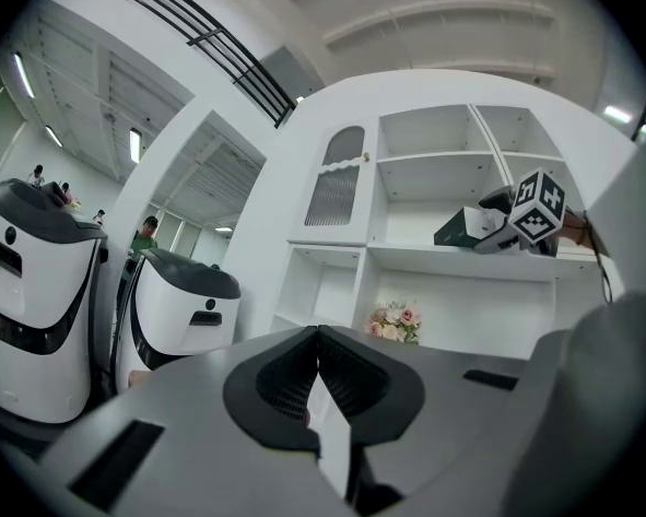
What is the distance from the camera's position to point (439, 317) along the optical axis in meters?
0.49

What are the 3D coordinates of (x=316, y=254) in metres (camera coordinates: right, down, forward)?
(-0.024, -0.016, 0.591)

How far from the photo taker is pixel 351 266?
0.66m

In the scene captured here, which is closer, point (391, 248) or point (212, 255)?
point (391, 248)

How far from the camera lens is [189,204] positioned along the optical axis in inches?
151.31

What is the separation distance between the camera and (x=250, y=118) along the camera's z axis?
4.347ft

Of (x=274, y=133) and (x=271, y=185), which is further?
(x=274, y=133)

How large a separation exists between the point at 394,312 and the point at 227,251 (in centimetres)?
142.6

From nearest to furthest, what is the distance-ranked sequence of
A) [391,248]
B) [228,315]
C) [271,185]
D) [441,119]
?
[391,248] < [441,119] < [228,315] < [271,185]

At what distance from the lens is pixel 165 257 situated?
573 millimetres

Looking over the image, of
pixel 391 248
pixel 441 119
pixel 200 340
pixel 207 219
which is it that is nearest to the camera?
pixel 391 248

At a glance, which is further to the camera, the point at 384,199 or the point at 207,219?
the point at 207,219

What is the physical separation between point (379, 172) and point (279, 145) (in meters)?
1.56

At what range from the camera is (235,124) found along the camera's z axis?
120.8 centimetres

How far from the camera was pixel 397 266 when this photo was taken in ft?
1.84

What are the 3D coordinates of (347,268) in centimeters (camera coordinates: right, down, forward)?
(10.5, 4.4, 71.8)

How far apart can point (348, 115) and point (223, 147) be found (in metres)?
1.65

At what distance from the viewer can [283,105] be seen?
1878 mm

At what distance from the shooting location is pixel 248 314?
95.2 centimetres

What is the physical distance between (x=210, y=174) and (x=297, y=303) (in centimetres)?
303.7

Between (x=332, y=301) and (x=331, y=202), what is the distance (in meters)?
0.41

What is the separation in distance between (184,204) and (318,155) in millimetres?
5394

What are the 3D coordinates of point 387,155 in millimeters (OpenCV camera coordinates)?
(312, -485, 675)
